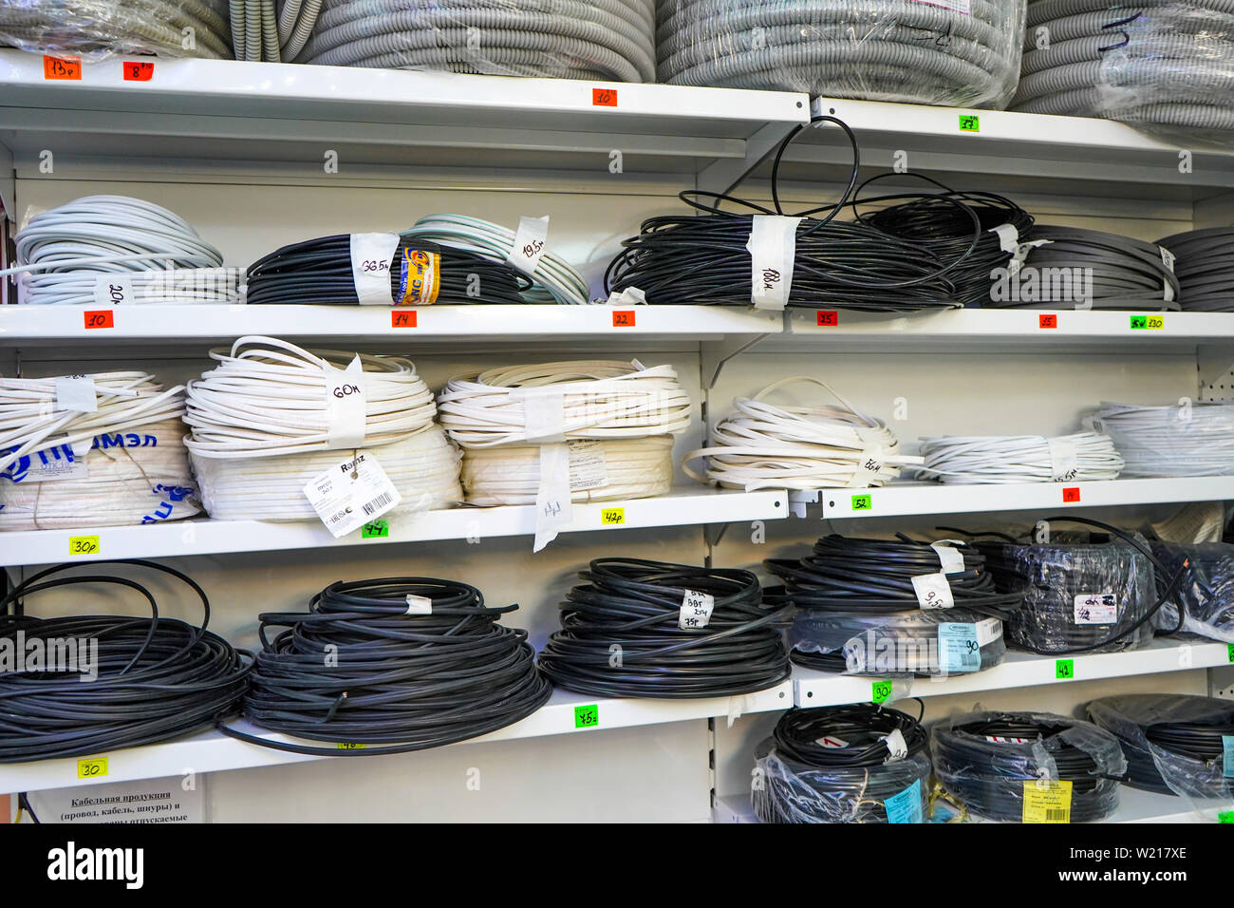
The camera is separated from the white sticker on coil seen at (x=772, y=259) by 1.30m.
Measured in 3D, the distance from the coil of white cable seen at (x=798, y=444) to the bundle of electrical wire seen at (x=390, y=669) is 0.57m.
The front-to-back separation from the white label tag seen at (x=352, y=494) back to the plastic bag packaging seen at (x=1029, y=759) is 0.27m.
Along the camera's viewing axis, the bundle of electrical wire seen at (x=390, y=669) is 1.23m out.
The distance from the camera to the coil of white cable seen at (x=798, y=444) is 1.39m.
